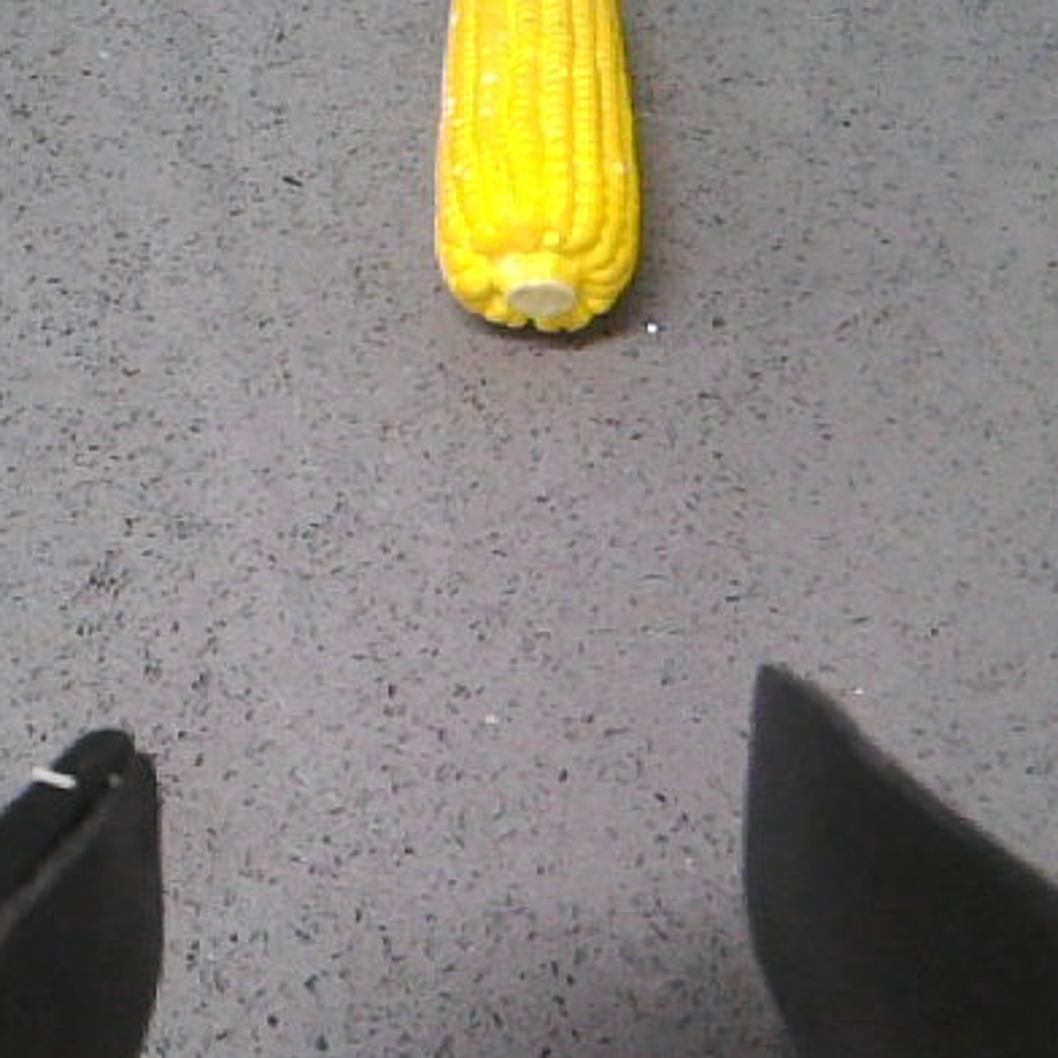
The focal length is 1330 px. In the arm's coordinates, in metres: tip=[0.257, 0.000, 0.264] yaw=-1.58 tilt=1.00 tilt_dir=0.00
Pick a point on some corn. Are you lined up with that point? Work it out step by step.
Corn: pixel (538, 95)
Where the gripper would land if it went straight down: below the picture
Offset right in the picture ~ 0.021 m
Offset up in the picture ~ 0.228 m
Picture right, in the arm's axes = (cos(yaw), sin(yaw)) = (cos(-1.58), sin(-1.58)) = (-0.009, -1.000)
Picture up, in the arm's axes = (-sin(yaw), cos(yaw)) = (1.000, -0.009)
Move = offset right * picture right + offset up * picture up = 0.021 * (-0.009, -1.000) + 0.228 * (1.000, -0.009) = (0.228, -0.023) m
Goal = tip + move = (0.257, 0.000) + (0.228, -0.023) = (0.485, -0.023) m
Distance to move = sqrt(0.228**2 + (-0.023)**2) = 0.229 m
Lined up (within 0.02 m)? 0.229 >= 0.02, so no
